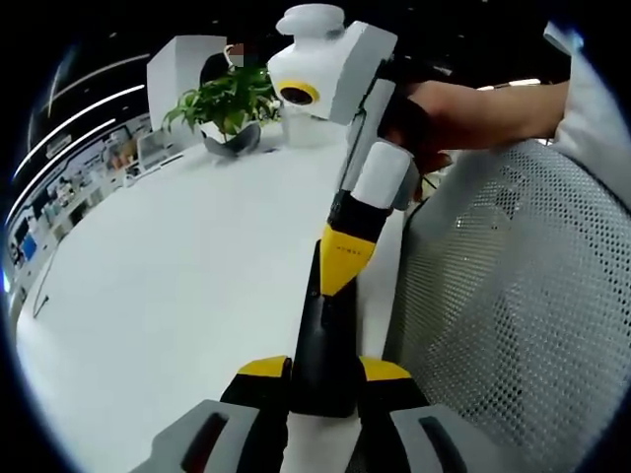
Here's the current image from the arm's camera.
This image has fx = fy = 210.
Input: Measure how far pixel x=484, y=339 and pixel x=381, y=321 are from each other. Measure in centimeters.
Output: 7.8 cm.
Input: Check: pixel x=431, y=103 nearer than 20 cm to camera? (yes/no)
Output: Yes.
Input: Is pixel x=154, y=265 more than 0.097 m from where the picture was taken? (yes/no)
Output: Yes.
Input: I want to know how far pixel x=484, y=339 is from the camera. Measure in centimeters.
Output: 8.3 cm.
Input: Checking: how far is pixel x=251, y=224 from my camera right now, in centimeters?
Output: 24.7 cm.
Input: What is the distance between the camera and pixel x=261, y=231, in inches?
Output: 9.3 in.
